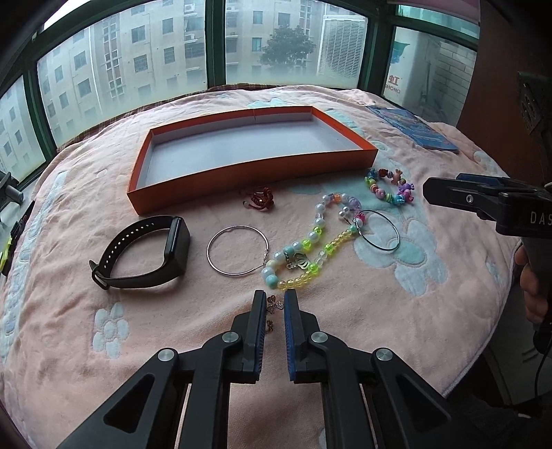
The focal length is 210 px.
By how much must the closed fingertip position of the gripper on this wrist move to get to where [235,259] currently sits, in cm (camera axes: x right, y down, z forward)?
(-3.1, -2.0, 2.9)

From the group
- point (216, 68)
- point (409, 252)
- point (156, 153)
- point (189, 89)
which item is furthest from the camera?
point (189, 89)

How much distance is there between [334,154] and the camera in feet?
0.72

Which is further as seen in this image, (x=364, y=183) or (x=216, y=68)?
(x=216, y=68)

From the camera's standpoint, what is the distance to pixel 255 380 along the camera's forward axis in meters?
0.06

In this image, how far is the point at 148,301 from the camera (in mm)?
132

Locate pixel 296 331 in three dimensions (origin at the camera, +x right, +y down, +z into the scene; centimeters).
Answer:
(0.8, 3.6, 7.9)

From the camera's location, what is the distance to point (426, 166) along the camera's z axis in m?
0.29

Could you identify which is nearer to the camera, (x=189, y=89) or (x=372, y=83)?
(x=189, y=89)

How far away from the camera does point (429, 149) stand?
34.4 centimetres

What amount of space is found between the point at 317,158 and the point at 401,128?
1.145 feet

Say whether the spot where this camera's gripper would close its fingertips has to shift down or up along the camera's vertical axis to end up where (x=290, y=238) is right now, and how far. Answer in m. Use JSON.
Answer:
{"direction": "up", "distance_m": 0.036}

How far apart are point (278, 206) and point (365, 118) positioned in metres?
0.39

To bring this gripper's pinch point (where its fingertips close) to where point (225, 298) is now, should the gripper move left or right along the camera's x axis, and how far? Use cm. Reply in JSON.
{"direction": "left", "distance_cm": 3.5}

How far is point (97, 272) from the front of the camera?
0.13m

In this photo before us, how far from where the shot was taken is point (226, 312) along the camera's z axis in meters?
0.13

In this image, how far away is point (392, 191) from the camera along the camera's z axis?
9.07 inches

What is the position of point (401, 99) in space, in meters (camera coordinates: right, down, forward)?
(0.631, -0.709, 0.761)

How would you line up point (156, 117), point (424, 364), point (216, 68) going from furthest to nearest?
point (216, 68) > point (156, 117) > point (424, 364)

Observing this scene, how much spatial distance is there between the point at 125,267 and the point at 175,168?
5.85 inches

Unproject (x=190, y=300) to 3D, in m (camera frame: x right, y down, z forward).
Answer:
(-0.061, 0.042, 0.137)

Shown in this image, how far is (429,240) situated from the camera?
0.18m

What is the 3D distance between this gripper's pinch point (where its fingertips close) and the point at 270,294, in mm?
12

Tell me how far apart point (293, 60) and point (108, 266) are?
0.77m

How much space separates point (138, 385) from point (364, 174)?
289mm

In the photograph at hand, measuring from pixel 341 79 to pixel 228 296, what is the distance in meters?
0.90

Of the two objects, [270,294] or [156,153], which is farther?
[156,153]
